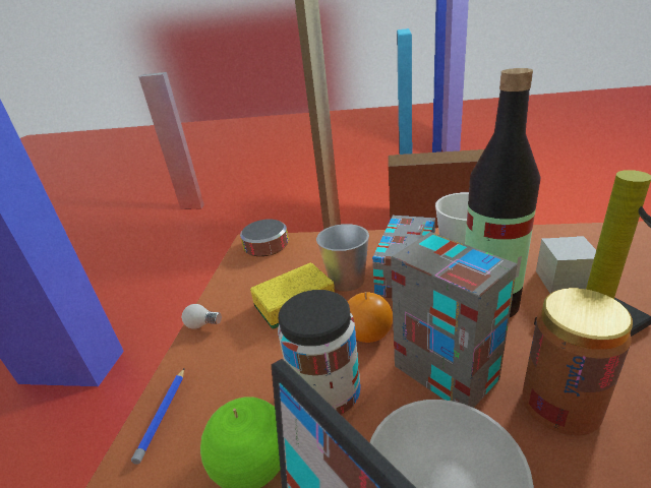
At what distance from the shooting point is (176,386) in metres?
0.501

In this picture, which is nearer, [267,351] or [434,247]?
[434,247]

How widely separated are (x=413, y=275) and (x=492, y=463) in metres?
0.183

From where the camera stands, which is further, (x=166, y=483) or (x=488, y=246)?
(x=488, y=246)

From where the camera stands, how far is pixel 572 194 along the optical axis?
2.420 m

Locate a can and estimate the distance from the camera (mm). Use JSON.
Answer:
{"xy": [264, 237], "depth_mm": 736}

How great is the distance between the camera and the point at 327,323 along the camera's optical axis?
0.399 metres

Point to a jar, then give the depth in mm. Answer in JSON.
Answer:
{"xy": [576, 360], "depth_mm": 353}

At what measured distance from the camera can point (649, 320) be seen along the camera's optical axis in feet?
1.650

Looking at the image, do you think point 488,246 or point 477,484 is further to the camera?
point 488,246

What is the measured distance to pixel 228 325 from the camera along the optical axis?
0.597 m

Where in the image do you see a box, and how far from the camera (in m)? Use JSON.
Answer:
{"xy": [451, 316], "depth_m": 0.390}

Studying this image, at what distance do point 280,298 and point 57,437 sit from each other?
1.262 metres

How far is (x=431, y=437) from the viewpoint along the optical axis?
1.345 feet

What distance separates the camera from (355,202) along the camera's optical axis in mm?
2638

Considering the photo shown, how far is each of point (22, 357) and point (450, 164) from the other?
5.707ft

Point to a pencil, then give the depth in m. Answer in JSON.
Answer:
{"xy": [157, 420], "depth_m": 0.460}

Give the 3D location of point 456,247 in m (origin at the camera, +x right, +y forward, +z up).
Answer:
(0.131, 0.421, -0.004)

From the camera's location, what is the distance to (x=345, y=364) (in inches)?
16.39

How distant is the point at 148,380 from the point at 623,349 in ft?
5.090

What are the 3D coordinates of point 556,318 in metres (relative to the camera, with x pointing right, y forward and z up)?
(0.199, 0.361, -0.064)
